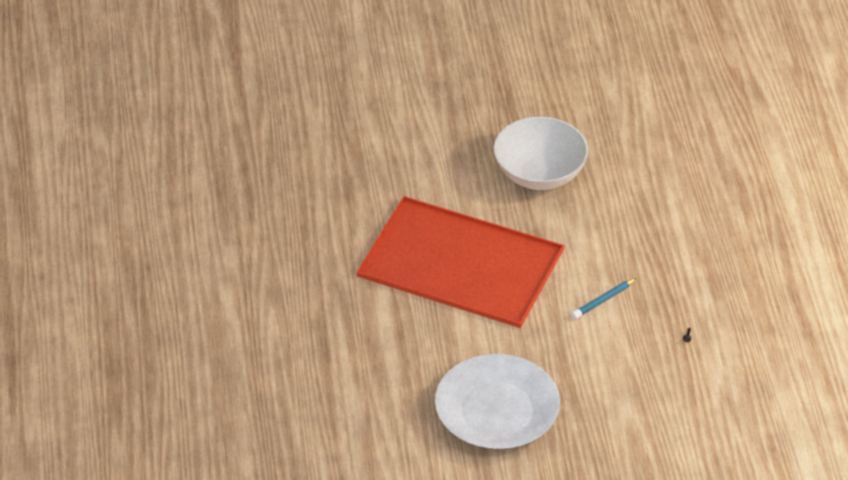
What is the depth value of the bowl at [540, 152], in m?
Around 4.79 meters.

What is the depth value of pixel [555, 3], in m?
Around 5.09 meters.

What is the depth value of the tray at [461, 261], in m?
Around 4.61 meters.

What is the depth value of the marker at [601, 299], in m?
Around 4.53 meters.

